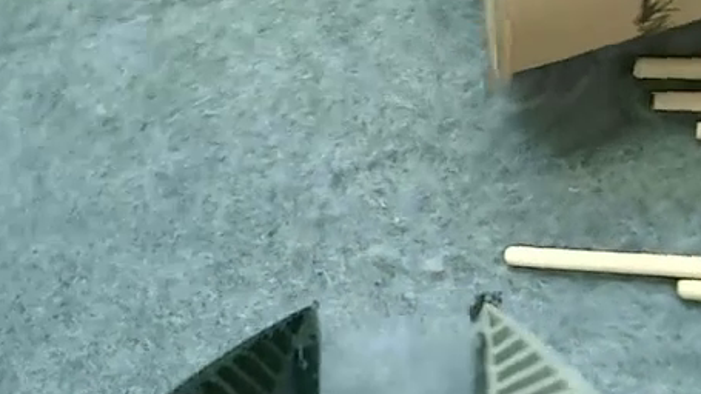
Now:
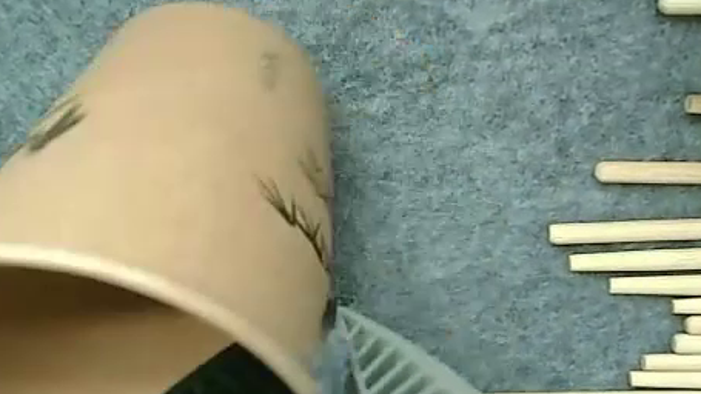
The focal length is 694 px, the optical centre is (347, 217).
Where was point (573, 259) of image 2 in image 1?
[657, 97]
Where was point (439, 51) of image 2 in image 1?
out of view
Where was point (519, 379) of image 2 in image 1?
[589, 238]
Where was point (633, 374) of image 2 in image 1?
out of view
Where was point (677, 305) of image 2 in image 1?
out of view
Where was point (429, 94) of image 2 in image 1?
out of view
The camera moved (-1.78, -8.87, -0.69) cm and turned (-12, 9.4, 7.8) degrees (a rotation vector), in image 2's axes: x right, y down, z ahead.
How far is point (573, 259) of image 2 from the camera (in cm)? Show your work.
In image 1: (657, 97)
Lens distortion: small
Without the rotation = (657, 97) rotated by (12, -9.4, -7.8) degrees = (515, -84)
Parallax in y = -84 - 259 = -343 px
Pixels from centre = -84 - 217 = -301 px
Depth = (focal length · move down - pixels from centre · move ahead) / parallax = (694 · (-8.87) - (-301) · (-0.69)) / (-343) = (-6155.78 - 207.69) / (-343) = -6363.47 / (-343) = 18.6 cm
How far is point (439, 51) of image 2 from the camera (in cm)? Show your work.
In image 1: out of view, so can't triangulate
Depth by eye ≈ 17.4 cm
